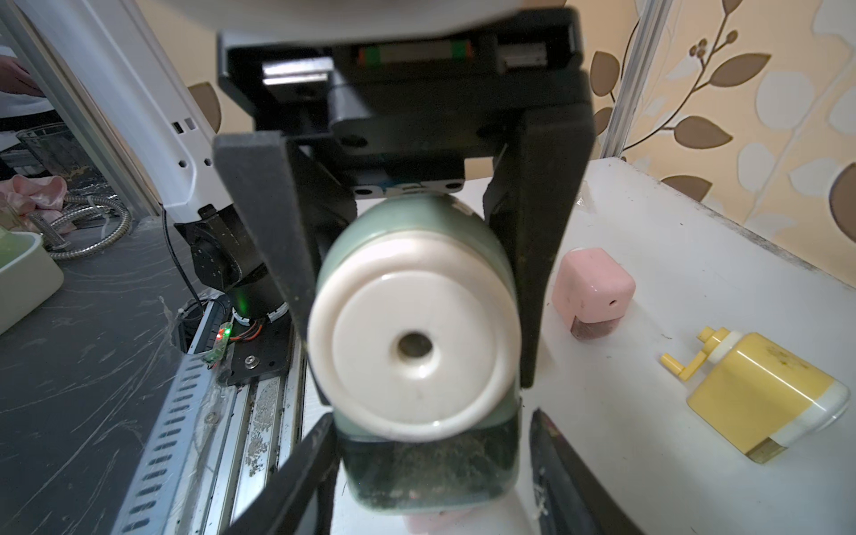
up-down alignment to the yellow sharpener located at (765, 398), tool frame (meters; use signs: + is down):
0.106
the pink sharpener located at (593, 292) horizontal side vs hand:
right
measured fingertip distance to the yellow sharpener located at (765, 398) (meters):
0.297
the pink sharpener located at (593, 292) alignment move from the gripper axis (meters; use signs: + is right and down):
0.160, 0.076
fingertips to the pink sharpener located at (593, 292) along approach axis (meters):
0.203
